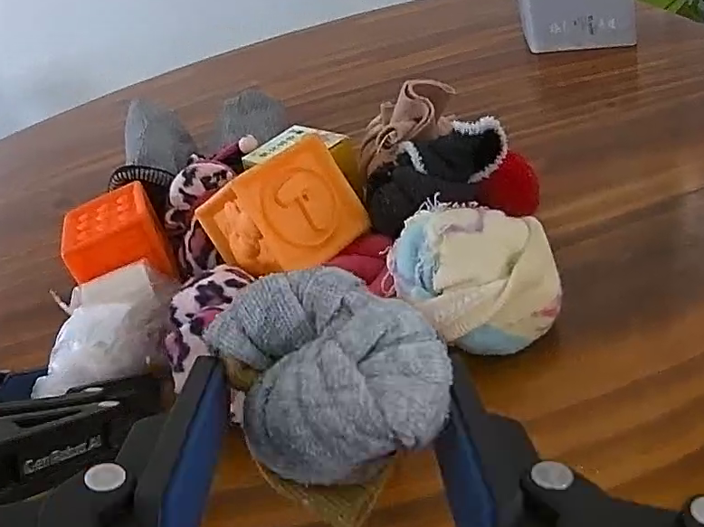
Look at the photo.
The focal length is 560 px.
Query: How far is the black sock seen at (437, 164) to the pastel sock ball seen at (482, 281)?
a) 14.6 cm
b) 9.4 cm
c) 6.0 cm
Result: c)
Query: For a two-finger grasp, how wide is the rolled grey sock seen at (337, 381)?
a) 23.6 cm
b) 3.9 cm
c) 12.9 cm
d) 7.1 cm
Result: b)
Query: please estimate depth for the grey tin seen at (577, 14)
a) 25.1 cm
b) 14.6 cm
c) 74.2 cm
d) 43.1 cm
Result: d)
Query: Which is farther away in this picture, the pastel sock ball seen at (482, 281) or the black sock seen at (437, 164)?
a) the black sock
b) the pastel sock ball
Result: a)
